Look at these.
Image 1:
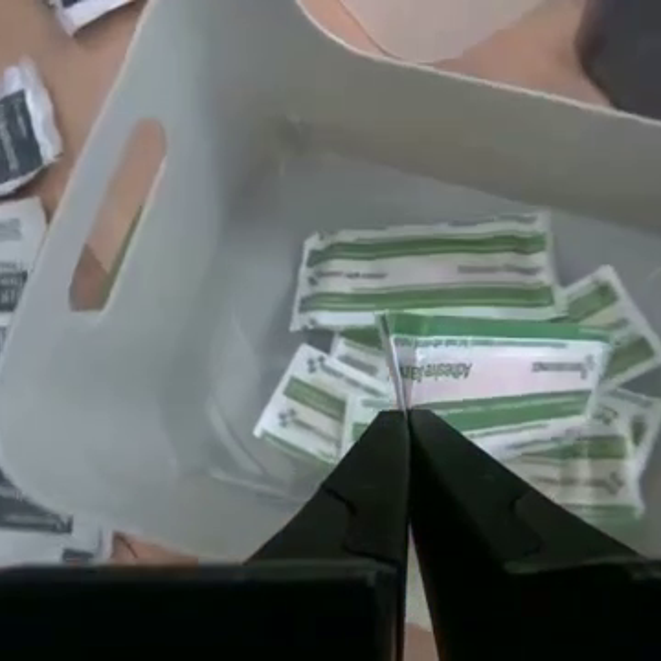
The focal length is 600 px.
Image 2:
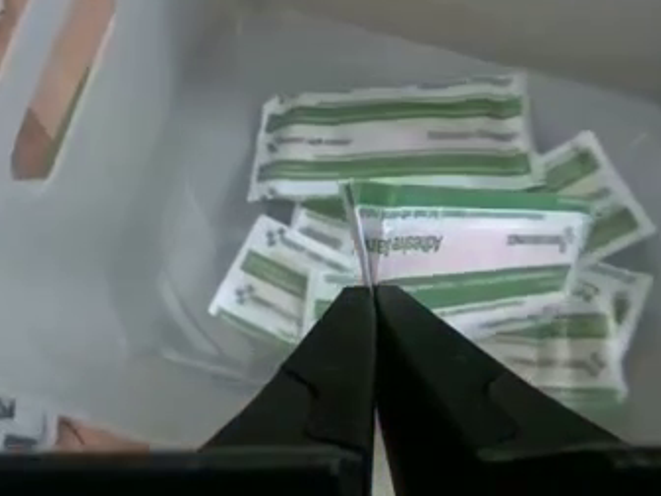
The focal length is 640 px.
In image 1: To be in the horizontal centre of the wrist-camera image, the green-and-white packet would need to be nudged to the left.
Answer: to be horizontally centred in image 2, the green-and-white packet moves left.
